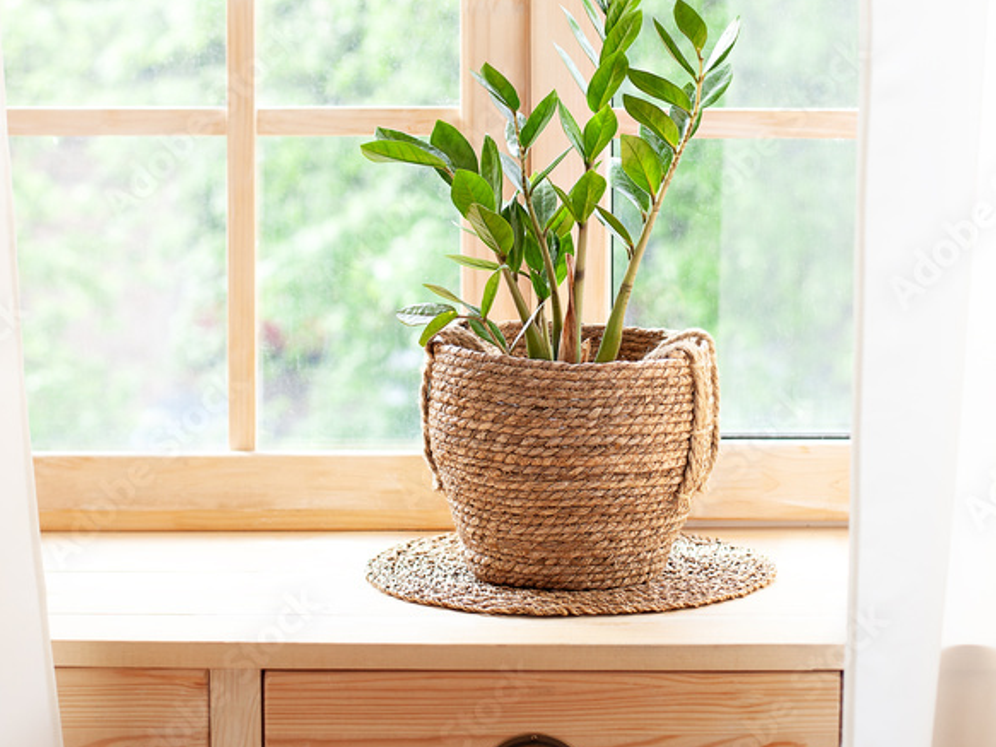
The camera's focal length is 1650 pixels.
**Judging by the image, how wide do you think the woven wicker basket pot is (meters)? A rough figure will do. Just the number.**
0.2

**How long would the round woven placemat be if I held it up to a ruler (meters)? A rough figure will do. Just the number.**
0.3

